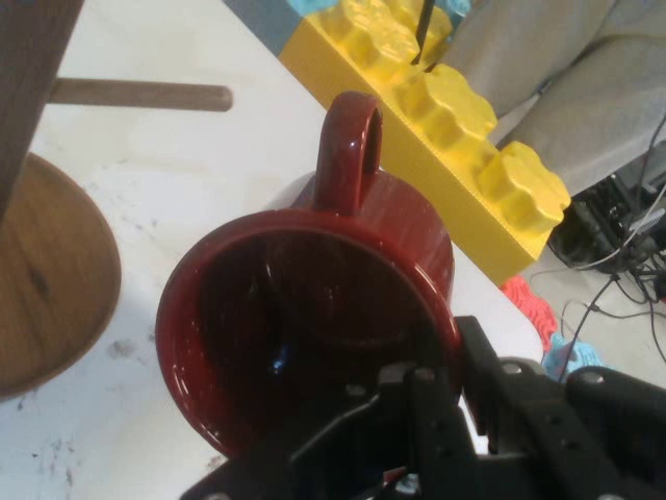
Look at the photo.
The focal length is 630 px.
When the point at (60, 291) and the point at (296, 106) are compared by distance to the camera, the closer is the point at (60, 291).
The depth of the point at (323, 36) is 78.2 cm.
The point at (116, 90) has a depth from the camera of 22.2 cm.
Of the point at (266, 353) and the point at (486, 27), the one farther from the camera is the point at (486, 27).
